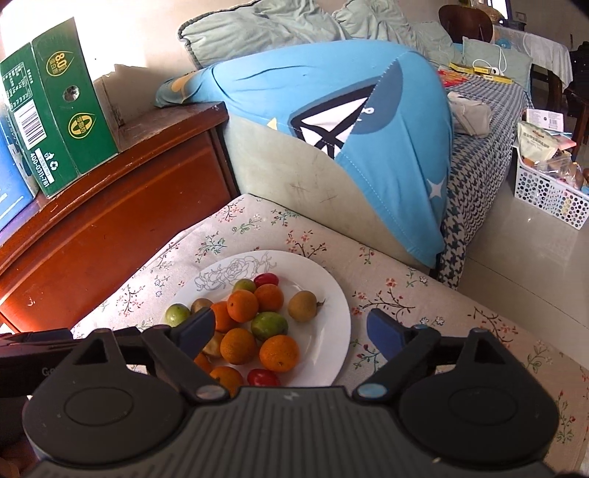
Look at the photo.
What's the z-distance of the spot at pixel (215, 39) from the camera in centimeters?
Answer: 45.9
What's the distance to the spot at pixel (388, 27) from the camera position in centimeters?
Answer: 71.6
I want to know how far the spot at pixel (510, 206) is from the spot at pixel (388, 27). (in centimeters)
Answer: 81.6
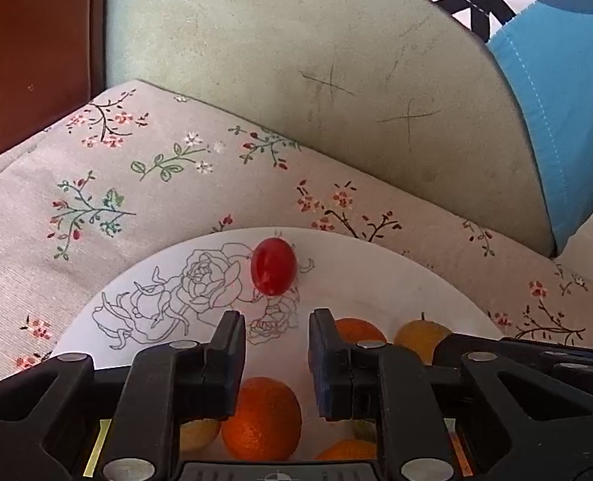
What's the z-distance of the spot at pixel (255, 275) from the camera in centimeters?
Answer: 22.0
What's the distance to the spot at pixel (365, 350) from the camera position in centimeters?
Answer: 10.8
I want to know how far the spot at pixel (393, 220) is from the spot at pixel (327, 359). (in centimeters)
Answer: 16.6
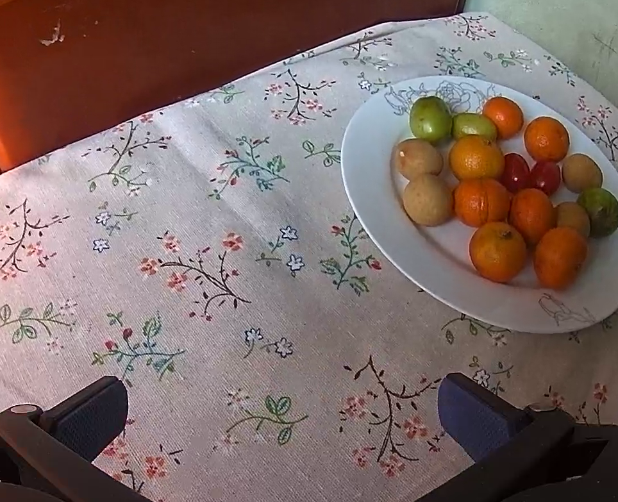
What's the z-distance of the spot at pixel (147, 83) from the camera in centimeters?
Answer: 29.5
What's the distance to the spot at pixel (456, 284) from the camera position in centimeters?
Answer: 23.1
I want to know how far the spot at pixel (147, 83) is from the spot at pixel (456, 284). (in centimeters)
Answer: 23.2
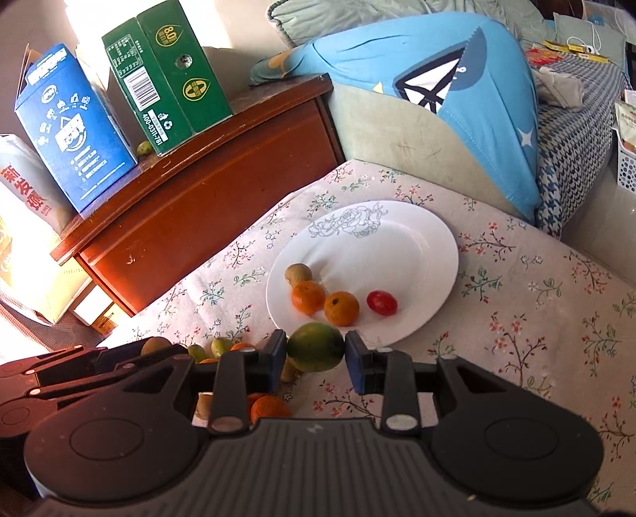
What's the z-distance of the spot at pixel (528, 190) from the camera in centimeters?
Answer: 24.8
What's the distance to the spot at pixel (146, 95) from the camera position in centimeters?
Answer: 27.7
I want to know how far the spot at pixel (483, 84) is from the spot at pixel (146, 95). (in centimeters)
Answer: 37.4
